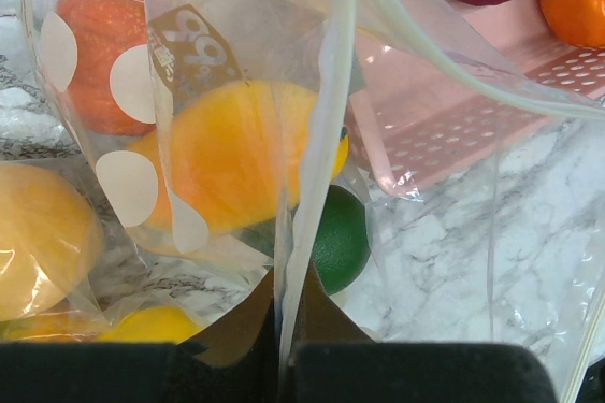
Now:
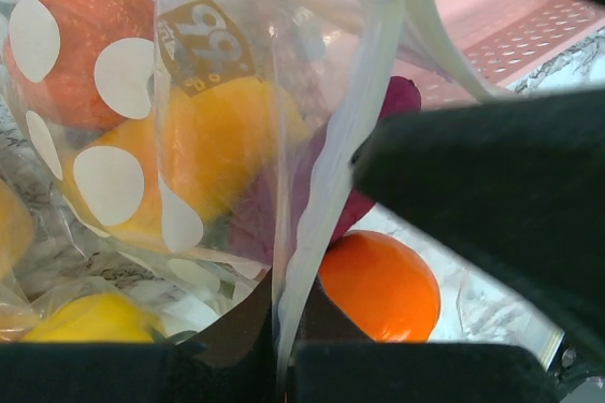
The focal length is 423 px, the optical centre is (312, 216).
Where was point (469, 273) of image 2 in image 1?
[512, 301]
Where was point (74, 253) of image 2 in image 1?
[137, 262]
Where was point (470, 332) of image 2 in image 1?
hidden
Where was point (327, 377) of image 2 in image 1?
on the gripper
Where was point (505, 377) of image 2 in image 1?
on the gripper
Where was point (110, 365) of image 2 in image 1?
on the gripper
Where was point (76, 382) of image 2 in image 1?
on the gripper
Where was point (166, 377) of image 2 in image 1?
on the gripper
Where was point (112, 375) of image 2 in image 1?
on the gripper
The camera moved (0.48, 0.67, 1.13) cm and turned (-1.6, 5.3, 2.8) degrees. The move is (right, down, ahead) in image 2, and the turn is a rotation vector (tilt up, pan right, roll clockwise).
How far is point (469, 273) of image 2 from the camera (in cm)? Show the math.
Same point in image 1: (512, 301)
Lens distortion: small
With the camera's turn undone = (512, 301) rotated by (1.6, -5.3, -2.8) degrees = (469, 277)
Shift in y = 277 − 273 = 4 px, too small to triangulate
Depth ≈ 42.1 cm
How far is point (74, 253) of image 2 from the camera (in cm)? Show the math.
Same point in image 1: (137, 262)
Lens distortion: small
With the camera's turn undone = (137, 262) rotated by (1.6, -5.3, -2.8) degrees = (92, 262)
Shift in x = 92 − 74 = 18 px
Pixels from centre = 92 − 312 = -220 px
Depth = (focal length × move right − pixels from centre × move ahead) / shift = (423 × 0.48 − (-220) × 1.13) / 18 = (203.04 − (-248.6)) / 18 = 451.64 / 18 = 25.1 cm
